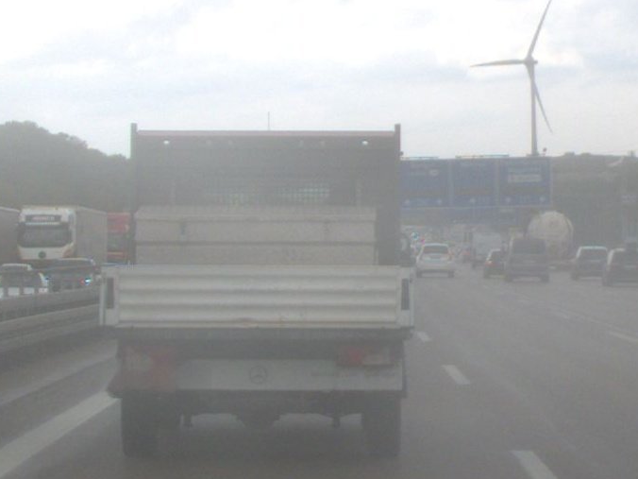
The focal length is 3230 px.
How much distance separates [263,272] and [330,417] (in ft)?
3.67

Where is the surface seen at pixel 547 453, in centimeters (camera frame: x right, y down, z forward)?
(167, 155, 2359)

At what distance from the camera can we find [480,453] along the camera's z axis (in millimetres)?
23647

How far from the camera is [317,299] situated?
784 inches

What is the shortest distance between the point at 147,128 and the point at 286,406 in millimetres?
3106

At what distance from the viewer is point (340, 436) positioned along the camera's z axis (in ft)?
66.2

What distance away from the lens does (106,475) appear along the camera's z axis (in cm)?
2083

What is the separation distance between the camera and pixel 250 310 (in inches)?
784

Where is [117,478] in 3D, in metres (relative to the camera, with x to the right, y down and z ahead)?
(-1.29, 1.52, 20.73)

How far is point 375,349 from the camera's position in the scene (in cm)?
2007

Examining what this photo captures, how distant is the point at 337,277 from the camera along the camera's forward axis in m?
19.9

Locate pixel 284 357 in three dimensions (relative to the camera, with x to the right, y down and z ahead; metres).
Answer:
(-0.24, 0.83, 22.81)

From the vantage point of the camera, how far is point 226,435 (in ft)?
65.9

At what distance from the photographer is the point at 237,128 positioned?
2264 centimetres
